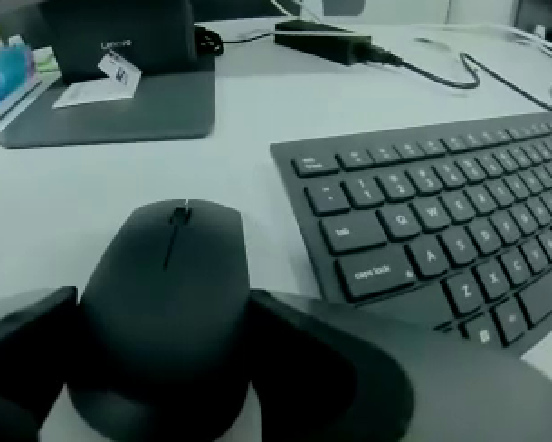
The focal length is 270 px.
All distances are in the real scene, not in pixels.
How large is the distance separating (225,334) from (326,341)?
0.039 metres

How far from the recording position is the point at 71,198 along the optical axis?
142 millimetres

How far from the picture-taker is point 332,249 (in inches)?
4.78

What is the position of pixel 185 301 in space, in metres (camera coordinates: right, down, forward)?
(-0.032, 0.031, 0.100)

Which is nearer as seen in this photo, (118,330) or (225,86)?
(118,330)

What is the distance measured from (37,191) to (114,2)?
0.204 meters

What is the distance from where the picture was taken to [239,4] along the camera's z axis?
378 millimetres

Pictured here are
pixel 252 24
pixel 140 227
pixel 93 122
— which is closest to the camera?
pixel 140 227

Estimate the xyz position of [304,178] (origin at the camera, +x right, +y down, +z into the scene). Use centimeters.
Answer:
(1.5, -2.1, 14.2)

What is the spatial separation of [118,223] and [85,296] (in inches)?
2.24

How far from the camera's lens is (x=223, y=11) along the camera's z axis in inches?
15.01

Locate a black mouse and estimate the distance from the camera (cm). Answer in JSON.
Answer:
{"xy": [165, 307], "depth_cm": 9.6}

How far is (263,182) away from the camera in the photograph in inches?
6.70

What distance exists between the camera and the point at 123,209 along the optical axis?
144 mm

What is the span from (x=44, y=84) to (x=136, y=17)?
193 millimetres

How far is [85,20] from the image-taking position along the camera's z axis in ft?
0.602

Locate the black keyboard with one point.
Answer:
(473, 205)

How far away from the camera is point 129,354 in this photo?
83mm

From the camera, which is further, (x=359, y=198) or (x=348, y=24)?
(x=348, y=24)
